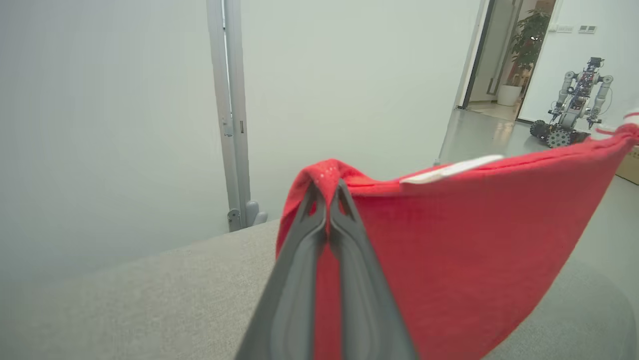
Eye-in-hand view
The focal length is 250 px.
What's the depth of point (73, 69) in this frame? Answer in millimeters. Around 394 mm.
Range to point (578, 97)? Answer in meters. That's 2.243 m.
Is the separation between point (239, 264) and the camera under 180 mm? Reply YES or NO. NO.
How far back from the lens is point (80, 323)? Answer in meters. Around 0.257 m.
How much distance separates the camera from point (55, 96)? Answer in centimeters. Close to 39.5 cm.
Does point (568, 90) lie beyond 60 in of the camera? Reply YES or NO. YES.
